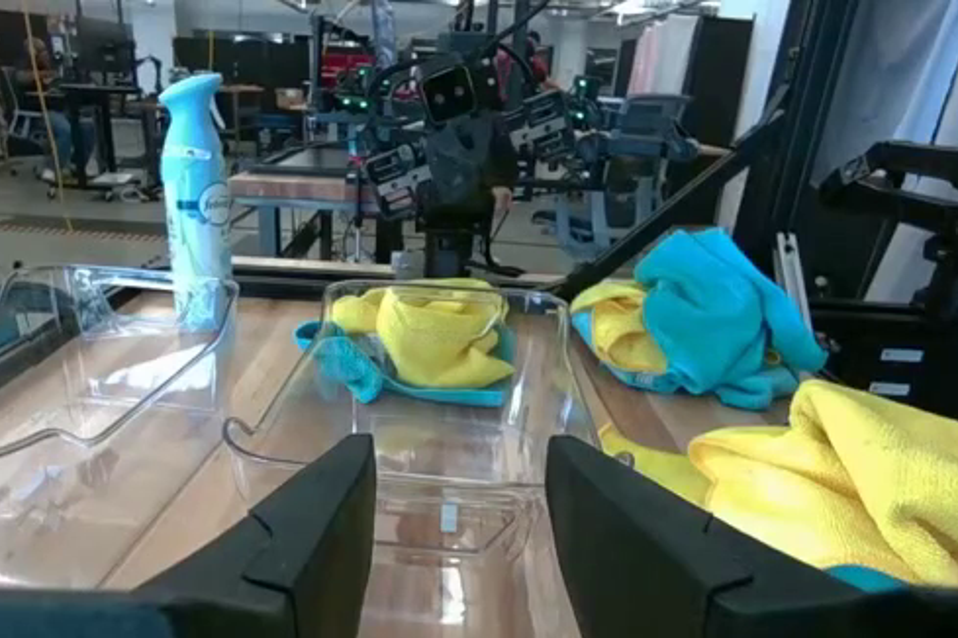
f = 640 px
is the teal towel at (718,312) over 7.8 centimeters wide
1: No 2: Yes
2
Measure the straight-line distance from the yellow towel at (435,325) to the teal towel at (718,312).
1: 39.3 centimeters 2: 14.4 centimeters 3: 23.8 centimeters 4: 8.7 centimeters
3
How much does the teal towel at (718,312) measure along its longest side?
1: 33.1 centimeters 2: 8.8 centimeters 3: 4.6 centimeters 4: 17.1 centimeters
4
